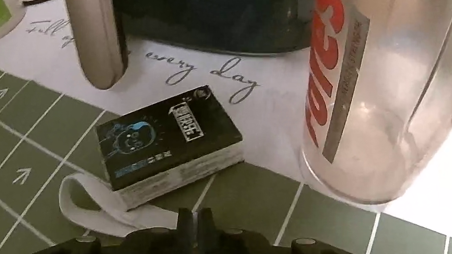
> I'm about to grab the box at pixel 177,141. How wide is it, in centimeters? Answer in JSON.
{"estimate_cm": 4.6}
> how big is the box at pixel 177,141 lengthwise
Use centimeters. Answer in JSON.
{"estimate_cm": 6.6}
